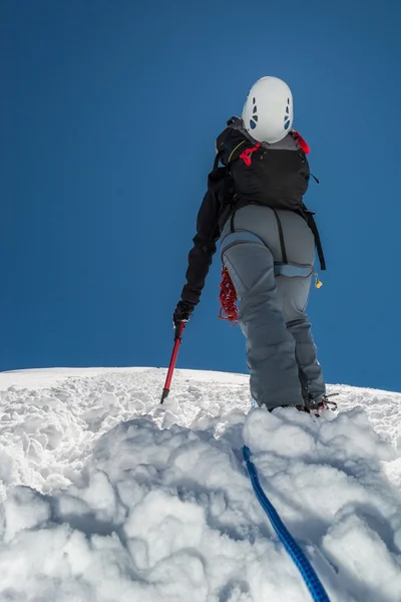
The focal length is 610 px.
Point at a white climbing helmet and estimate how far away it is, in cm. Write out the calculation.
Pixel: (269, 110)
Opposite edges: (266, 141), (272, 77)
Span in pixels = √((272 - 266)² + (141 - 77)²) = 64 px
True span ≈ 26.3 cm
Distance = focal length × true span / span in pixels = 610 × 26.3 / 64 = 250.7 cm
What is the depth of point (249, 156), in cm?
240.4
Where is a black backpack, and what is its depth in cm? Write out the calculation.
Pixel: (263, 176)
Opposite edges: (219, 137), (325, 262)
Span in pixels = √((325 - 219)² + (262 - 137)²) = 164 px
True span ≈ 65.6 cm
Distance = focal length × true span / span in pixels = 610 × 65.6 / 164 = 244.0 cm
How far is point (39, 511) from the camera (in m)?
1.397
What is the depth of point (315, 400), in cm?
249.5
